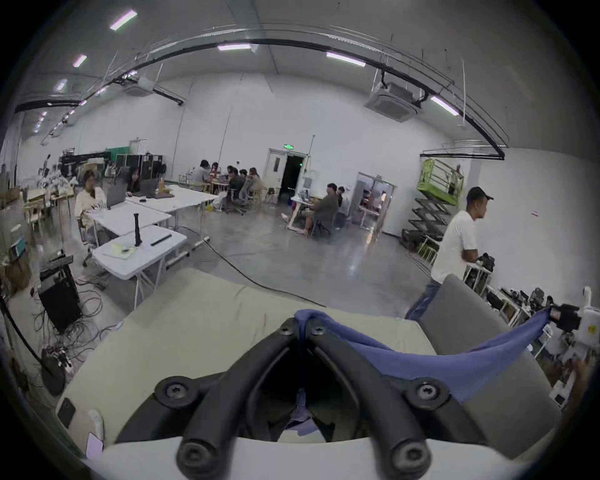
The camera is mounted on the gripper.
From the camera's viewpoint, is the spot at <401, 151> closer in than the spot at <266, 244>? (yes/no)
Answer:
no
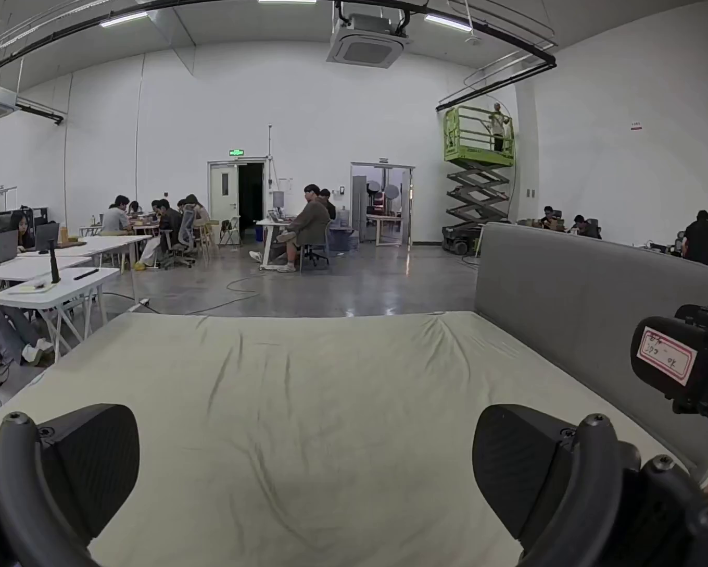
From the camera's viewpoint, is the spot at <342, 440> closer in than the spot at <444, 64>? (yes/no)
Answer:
yes
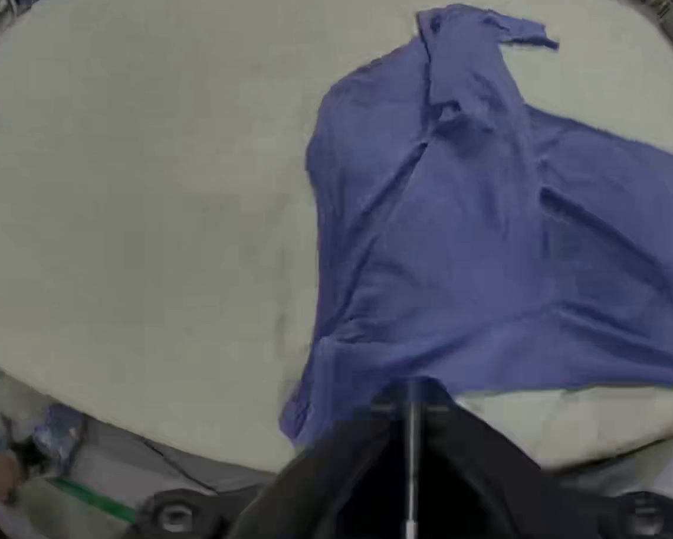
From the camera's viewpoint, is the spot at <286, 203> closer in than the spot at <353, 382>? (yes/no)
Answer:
no
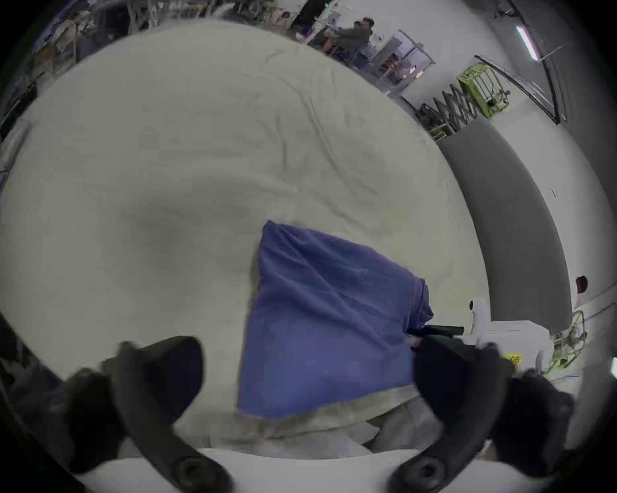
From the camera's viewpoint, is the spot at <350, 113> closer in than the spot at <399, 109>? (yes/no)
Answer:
yes
